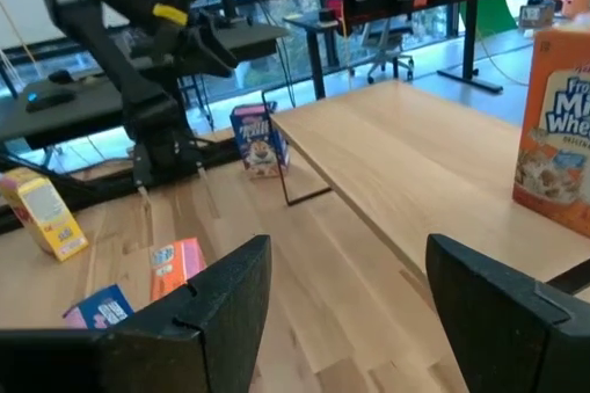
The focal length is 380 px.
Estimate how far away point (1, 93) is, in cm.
293.7
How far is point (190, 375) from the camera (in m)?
0.06
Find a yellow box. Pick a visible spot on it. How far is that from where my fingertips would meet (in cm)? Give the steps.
Where the fingertips would meet: pixel (354, 248), depth ≈ 10.9 cm
Yellow box: pixel (28, 191), depth ≈ 48.1 cm
Forward = object depth - fingertip depth = 48.1 - 10.9 = 37.2 cm
Right of the fingertips ≈ -38.5 cm
Down from the fingertips ≈ -0.9 cm
Straight-line distance = √(forward² + right² + down²) = √(37.2² + (-38.5)² + (-0.9)²) = 53.5 cm
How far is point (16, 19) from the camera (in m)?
2.57
